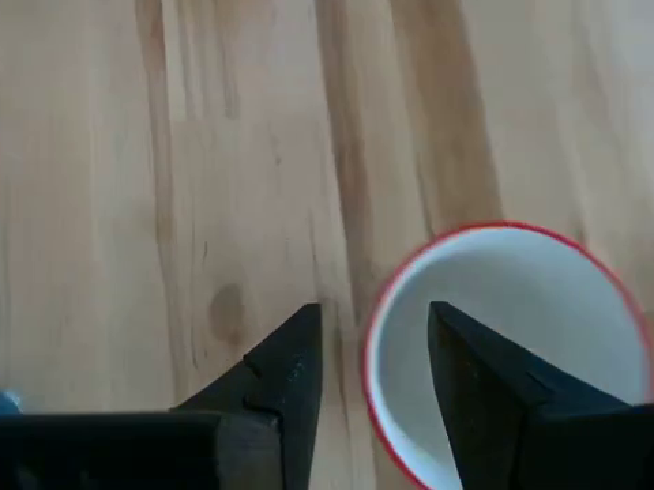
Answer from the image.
Question: Now find how far the spot at pixel 104,87 is from the wall seen at 372,357. Round it.
Answer: 9 inches.

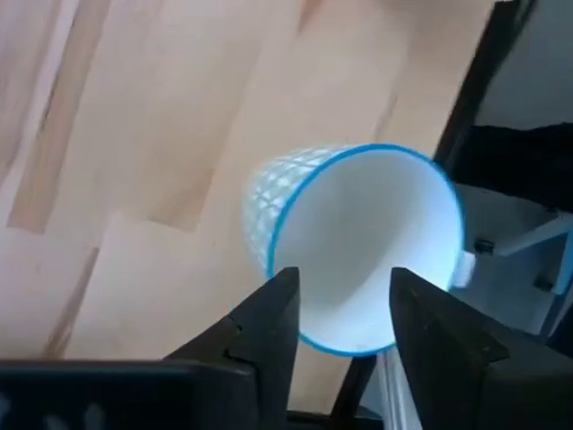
Question: Now find how far the spot at pixel 450,87 is from the spot at pixel 28,98. Round it.
Answer: 10 inches.

